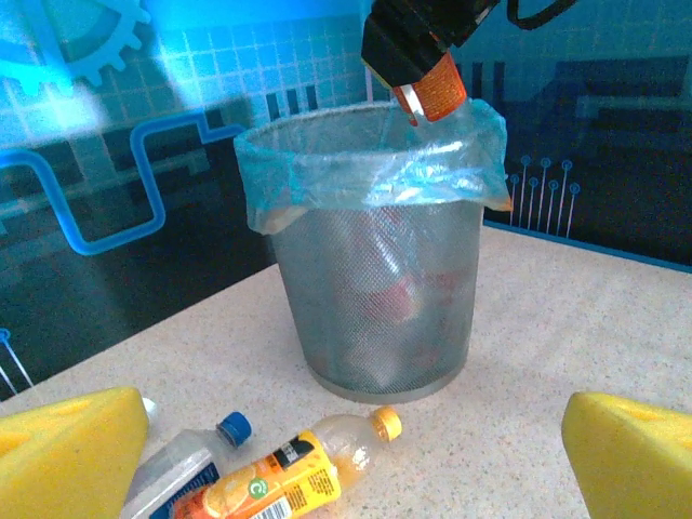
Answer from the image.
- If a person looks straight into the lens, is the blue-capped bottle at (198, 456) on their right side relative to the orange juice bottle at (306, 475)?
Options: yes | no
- yes
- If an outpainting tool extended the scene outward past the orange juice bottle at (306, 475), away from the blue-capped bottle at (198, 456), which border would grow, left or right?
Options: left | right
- right
